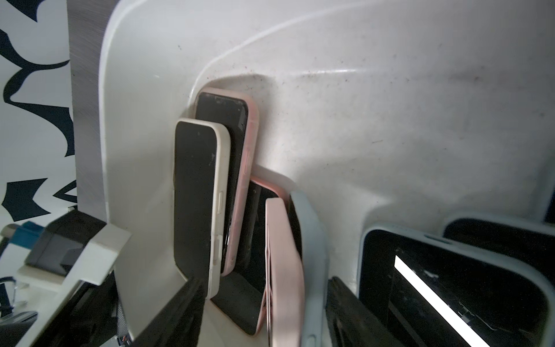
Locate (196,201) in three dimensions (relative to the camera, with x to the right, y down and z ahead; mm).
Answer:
(-68, 23, 174)

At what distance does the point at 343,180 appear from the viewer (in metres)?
0.14

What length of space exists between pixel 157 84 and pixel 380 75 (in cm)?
16.7

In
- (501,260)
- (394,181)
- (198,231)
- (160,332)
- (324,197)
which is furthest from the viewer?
(198,231)

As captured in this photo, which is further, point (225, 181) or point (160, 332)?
point (225, 181)

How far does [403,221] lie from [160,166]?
0.21 metres

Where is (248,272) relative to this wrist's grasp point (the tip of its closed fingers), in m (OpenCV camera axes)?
(-0.023, 0.036, 0.089)

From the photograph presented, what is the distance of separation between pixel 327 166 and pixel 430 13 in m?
0.09

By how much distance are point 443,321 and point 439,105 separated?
103mm

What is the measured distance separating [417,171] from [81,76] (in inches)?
21.48

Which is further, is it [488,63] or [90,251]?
[90,251]

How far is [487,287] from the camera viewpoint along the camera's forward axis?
89 mm

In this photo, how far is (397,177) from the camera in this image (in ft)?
0.39

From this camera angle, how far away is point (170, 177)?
20.1 cm

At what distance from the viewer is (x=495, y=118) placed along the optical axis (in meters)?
0.09

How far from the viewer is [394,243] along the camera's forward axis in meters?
0.11

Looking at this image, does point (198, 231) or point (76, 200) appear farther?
point (76, 200)

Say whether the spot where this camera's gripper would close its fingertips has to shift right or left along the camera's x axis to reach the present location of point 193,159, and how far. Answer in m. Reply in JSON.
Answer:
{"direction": "left", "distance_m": 0.068}

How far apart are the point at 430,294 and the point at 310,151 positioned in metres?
0.10

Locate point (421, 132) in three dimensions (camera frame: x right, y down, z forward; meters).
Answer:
(0.083, -0.021, 0.108)

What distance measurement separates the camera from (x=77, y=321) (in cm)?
15.1

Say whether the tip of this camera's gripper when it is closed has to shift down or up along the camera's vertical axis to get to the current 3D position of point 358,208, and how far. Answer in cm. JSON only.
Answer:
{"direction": "up", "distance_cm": 2.8}

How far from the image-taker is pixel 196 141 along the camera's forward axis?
16.1cm

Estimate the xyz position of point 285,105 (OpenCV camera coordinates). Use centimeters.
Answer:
(1.0, -4.8, 14.7)

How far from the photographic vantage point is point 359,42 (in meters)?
0.11

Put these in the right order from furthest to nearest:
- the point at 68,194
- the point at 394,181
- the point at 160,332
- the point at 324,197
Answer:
the point at 68,194
the point at 324,197
the point at 394,181
the point at 160,332

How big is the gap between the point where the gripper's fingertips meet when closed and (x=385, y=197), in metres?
0.09
